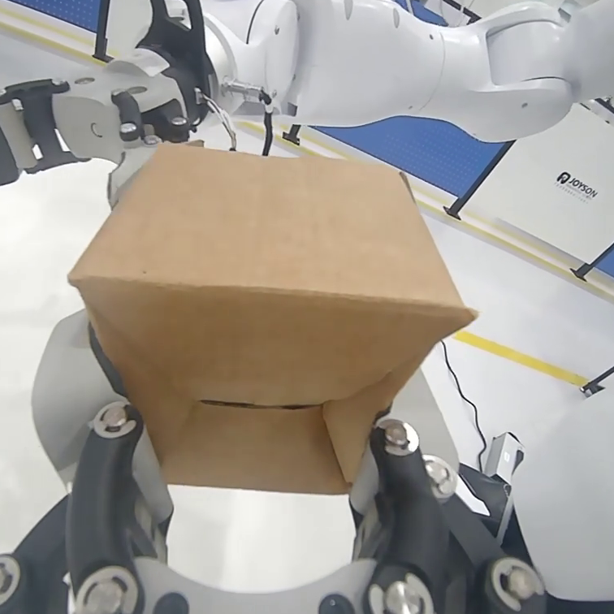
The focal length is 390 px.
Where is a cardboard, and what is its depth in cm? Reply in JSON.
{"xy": [265, 304], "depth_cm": 7.4}
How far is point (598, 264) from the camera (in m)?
3.431
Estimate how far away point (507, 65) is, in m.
0.328
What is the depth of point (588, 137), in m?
2.719
